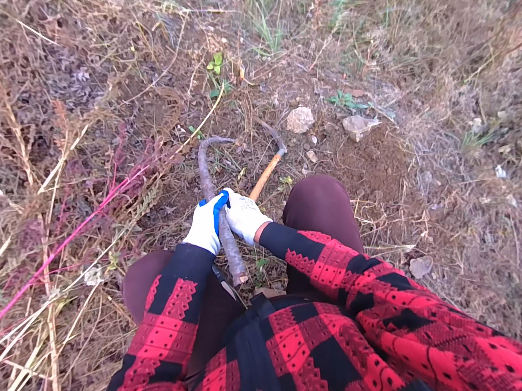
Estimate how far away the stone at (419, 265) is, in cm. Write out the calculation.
Opposite edges: (409, 267), (432, 267)
Actual size ≈ 8.3 cm
Size in the image = 432 - 409 = 23 px
Focal length ≈ 230 px
Depth = focal length * actual size / size in the image = 230 * 8.3 / 23 = 83.0 cm
